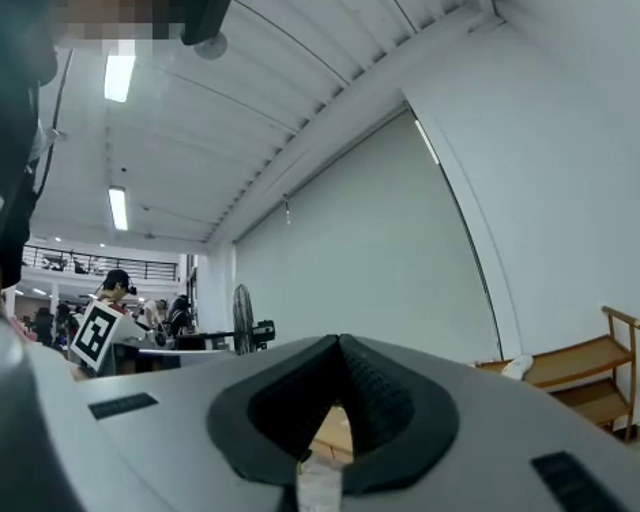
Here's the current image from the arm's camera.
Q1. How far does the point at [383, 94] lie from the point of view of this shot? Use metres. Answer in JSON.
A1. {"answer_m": 1.315}

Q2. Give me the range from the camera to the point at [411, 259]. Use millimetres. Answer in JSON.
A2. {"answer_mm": 1343}

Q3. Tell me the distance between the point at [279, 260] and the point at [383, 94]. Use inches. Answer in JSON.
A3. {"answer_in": 82.5}

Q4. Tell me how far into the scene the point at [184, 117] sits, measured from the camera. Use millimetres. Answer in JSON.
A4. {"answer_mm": 1542}

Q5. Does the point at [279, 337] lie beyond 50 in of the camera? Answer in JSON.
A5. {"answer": true}

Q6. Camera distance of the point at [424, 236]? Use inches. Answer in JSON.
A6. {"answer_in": 50.5}

